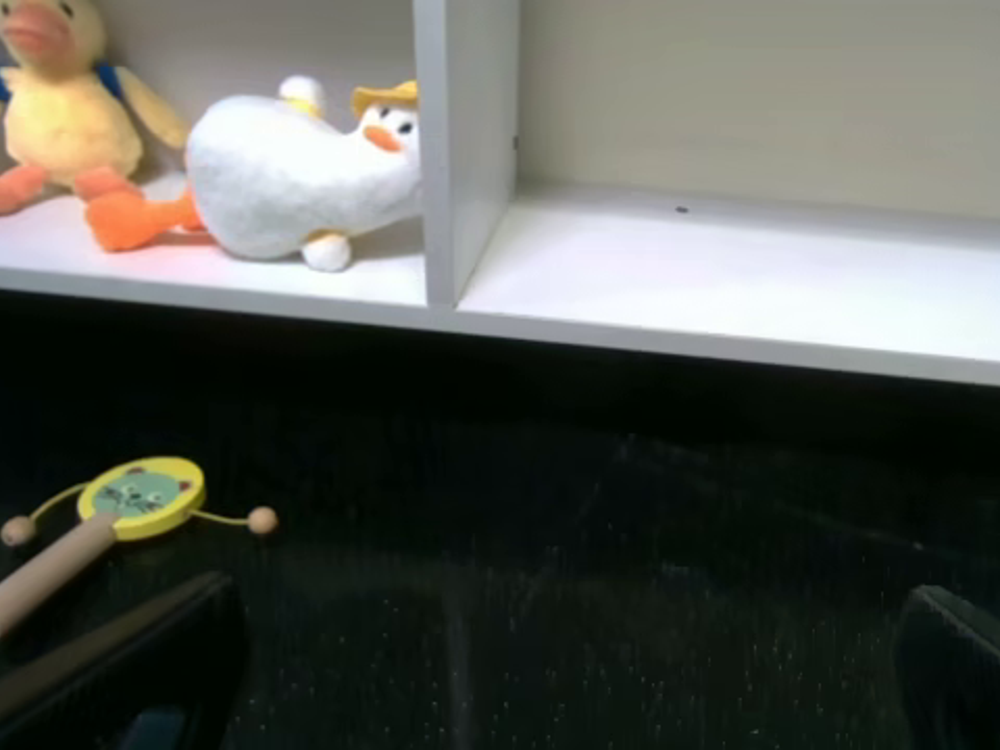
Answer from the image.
Question: If x were measured rightward from the left edge, which of the yellow duck plush at 51,105 and the image centre would have the higher x, the centre or the object?
Answer: the centre

Question: Would choosing the white goose plush at 305,178 be an error if the request was for whichever of the white goose plush at 305,178 and the yellow duck plush at 51,105 is further right in the image?
Answer: no

Question: Which way should the white goose plush at 305,178 slide to get closer to the centre of the photo, left or right?
Answer: right

